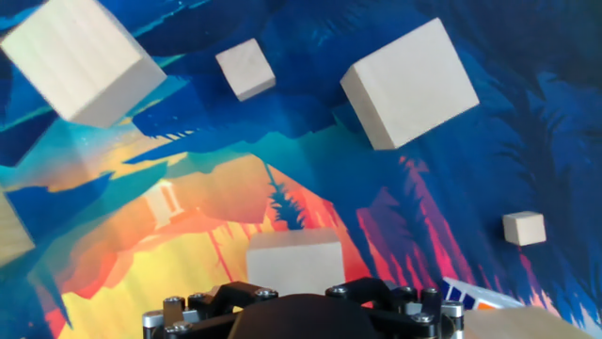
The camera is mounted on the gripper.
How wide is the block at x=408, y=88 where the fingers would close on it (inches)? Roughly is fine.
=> Approx. 3in.
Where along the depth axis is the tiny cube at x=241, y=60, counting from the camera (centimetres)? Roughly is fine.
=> Approx. 28cm.
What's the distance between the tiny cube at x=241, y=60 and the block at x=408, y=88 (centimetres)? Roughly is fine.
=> Approx. 11cm.
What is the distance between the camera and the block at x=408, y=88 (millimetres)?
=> Approx. 258mm.
